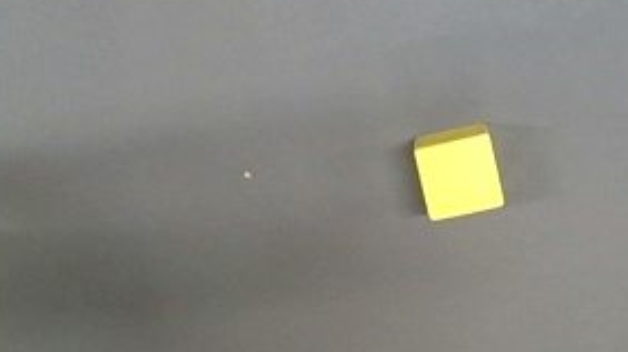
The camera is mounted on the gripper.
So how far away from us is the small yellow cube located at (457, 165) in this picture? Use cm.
55.2 cm
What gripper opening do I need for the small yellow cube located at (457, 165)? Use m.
0.048 m
